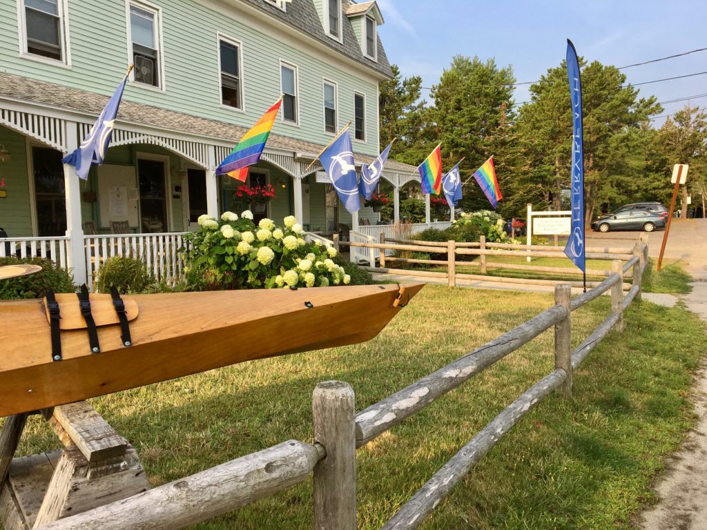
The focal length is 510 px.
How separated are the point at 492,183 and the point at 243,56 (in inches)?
318

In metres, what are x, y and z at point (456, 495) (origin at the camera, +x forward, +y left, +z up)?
(2.94, -0.60, -1.33)

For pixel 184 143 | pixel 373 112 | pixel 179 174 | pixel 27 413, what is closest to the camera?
pixel 27 413

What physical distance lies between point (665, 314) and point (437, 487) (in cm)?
739

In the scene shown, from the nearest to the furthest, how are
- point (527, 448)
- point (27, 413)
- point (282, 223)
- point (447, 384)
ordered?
point (27, 413) → point (447, 384) → point (527, 448) → point (282, 223)

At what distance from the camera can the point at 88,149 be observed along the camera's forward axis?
765cm

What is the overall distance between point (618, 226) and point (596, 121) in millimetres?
9765

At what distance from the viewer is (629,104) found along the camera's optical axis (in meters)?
41.0

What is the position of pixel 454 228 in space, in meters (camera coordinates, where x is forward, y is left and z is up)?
(18.34, -3.64, 1.33)

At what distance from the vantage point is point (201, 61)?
1277 cm

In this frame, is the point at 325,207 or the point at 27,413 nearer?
the point at 27,413

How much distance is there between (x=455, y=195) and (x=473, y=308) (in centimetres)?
734

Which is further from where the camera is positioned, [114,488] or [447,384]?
[447,384]

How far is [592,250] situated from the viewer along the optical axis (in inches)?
403

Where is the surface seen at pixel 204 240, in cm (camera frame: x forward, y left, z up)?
(806, 237, 39)

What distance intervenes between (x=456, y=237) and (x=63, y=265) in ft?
39.6

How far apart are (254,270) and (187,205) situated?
5833mm

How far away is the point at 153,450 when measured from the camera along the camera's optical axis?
3.43 m

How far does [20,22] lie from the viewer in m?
9.21

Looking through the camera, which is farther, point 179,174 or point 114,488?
point 179,174

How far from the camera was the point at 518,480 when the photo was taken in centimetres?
309

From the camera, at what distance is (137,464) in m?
1.71

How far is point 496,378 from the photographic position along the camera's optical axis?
4953 mm
